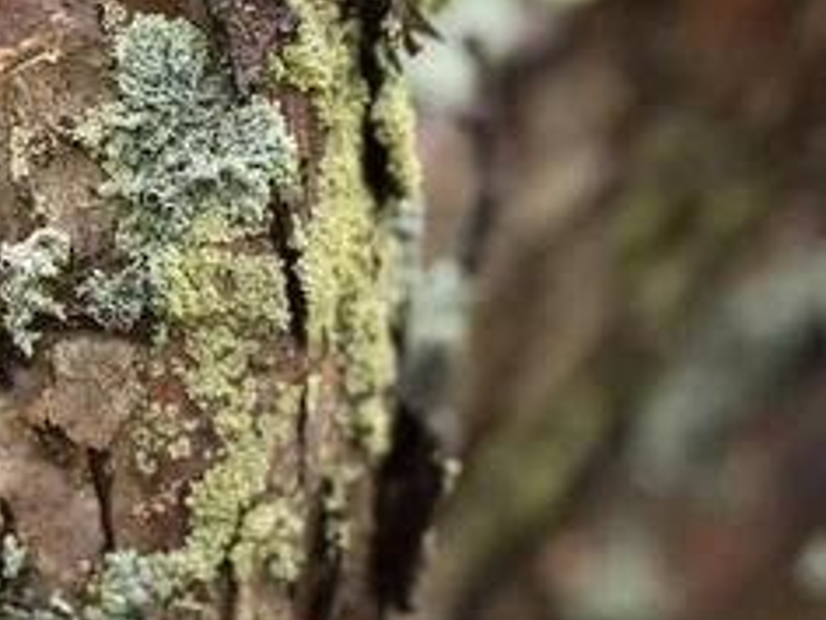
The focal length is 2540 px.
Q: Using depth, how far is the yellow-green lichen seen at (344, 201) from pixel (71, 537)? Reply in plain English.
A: Roughly 43 millimetres in a straight line.
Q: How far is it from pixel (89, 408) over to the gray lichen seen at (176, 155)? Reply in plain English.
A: That's roughly 26 millimetres.
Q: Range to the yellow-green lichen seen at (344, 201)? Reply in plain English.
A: 255 millimetres or so.
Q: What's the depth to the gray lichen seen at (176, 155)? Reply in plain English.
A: It's about 241 millimetres away.
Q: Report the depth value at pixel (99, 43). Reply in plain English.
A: Roughly 238 millimetres.
